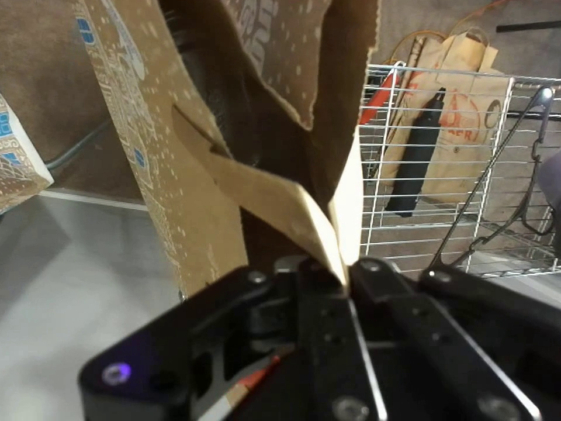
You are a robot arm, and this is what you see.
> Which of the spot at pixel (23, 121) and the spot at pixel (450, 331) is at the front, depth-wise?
spot at pixel (450, 331)
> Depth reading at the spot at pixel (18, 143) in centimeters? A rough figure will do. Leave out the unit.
48
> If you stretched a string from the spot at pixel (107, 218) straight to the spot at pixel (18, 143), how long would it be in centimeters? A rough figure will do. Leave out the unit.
89
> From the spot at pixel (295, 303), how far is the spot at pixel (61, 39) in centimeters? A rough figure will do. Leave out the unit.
153
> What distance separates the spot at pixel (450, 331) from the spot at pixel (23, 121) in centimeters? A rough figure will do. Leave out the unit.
159
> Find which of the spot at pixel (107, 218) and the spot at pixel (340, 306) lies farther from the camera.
spot at pixel (107, 218)
